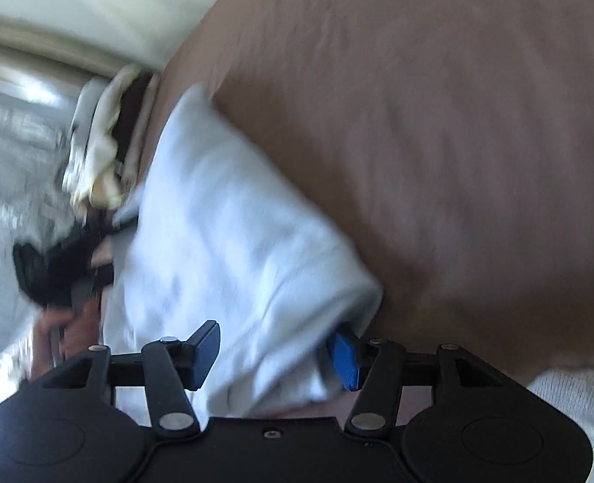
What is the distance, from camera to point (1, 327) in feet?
2.388

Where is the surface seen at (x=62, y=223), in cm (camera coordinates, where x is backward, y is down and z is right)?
(-98.1, -7.6, -86.8)

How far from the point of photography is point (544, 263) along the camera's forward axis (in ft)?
0.276

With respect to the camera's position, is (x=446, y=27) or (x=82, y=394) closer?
(x=82, y=394)

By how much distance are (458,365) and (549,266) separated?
4.5cm

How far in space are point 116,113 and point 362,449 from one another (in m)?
0.739

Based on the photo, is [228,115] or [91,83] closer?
[228,115]

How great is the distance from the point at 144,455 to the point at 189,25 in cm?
111.9

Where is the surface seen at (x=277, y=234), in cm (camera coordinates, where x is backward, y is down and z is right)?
(-15.7, -0.3, -0.9)

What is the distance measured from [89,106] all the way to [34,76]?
0.813 meters

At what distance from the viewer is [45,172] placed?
0.993m

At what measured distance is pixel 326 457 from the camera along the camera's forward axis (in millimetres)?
48

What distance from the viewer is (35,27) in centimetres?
91.4

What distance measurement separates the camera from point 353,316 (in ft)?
0.414

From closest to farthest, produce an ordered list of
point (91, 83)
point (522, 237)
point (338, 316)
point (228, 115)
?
point (522, 237) < point (338, 316) < point (228, 115) < point (91, 83)

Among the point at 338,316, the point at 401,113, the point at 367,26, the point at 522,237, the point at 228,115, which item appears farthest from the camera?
the point at 228,115

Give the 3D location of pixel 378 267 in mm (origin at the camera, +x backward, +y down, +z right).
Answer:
(-134, 11, 34)

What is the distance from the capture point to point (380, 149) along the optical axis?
0.152 meters

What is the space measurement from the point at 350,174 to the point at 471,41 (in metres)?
0.098

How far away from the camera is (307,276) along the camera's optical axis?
13.2 cm

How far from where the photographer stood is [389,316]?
128mm

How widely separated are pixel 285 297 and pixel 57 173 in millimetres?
1346
